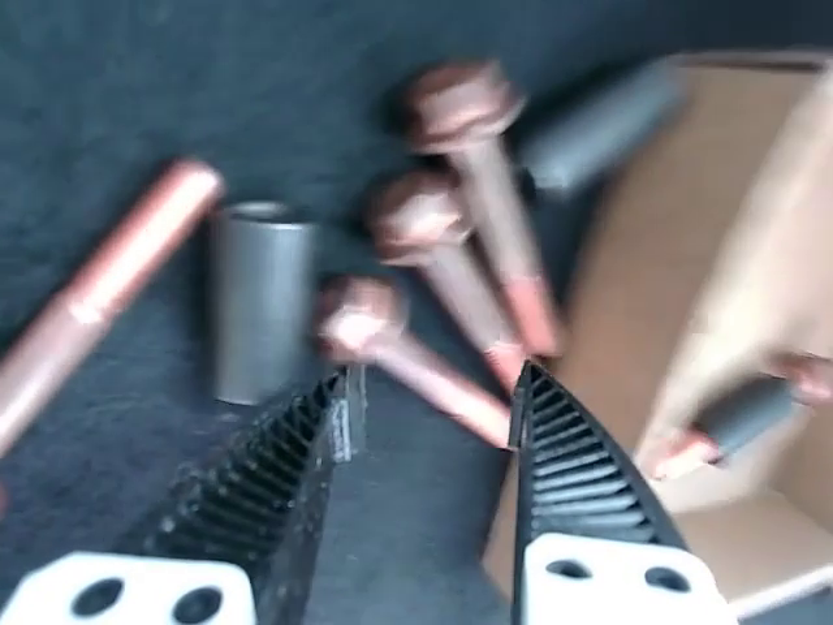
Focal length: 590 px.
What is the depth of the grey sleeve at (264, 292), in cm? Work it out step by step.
True size ≈ 5.0 cm
Edge pixels: (264, 202), (264, 400)
Size in pixels = 400 − 202 = 198 px
Depth = focal length × true size / size in pixels = 590 × 5.0 / 198 = 14.9 cm
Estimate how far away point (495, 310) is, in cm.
17.5
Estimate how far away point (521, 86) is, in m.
0.15
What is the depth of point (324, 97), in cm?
13.9
